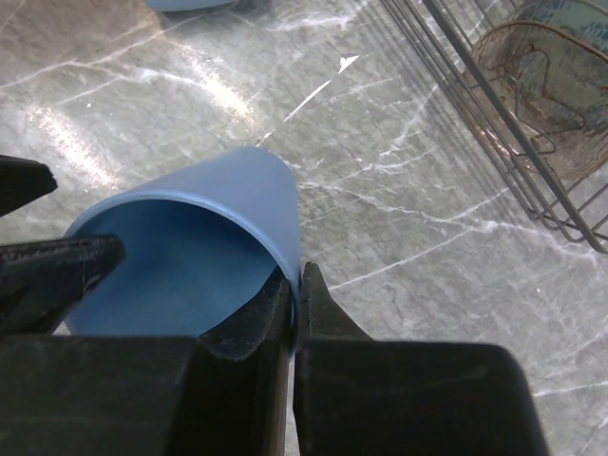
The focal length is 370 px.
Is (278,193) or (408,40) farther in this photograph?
(408,40)

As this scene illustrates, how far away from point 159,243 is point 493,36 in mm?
325

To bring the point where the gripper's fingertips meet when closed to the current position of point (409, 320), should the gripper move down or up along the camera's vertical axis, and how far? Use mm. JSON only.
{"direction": "down", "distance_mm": 86}

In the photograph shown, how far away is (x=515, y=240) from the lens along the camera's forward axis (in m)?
0.419

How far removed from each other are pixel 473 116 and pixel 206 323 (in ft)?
1.137

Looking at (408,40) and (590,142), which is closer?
(590,142)

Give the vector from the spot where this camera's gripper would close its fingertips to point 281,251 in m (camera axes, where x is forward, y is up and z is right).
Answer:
(-0.028, 0.010, -0.004)

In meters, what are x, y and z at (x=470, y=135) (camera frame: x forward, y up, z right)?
(0.396, 0.096, 0.170)

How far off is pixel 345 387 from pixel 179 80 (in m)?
0.371

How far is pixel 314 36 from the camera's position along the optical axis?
360 millimetres

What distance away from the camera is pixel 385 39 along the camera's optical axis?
370mm

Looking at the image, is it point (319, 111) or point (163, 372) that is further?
point (319, 111)

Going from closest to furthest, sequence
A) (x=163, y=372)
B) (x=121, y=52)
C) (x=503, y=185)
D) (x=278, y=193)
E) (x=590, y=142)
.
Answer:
(x=163, y=372) → (x=278, y=193) → (x=590, y=142) → (x=121, y=52) → (x=503, y=185)

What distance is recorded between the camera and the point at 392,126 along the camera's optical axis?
15.03 inches

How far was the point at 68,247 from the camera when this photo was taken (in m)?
0.110

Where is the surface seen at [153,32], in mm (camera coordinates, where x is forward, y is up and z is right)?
(338, 177, -144)

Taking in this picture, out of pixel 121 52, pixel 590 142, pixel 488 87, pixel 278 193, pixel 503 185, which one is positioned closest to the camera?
pixel 278 193

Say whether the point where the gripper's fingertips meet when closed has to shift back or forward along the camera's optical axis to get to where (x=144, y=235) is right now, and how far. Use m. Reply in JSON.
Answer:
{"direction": "forward", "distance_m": 0.020}

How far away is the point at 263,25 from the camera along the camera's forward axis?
35.2 cm

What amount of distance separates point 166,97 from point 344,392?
36.9 centimetres

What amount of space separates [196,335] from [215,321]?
12mm

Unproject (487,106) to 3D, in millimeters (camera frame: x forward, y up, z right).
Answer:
(381, 122, 181)

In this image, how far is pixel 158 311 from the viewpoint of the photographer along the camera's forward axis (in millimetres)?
169

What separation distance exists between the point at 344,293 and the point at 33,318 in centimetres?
31.2

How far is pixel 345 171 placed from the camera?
380mm

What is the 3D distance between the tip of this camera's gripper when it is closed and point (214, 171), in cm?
5.7

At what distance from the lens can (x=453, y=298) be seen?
0.416 meters
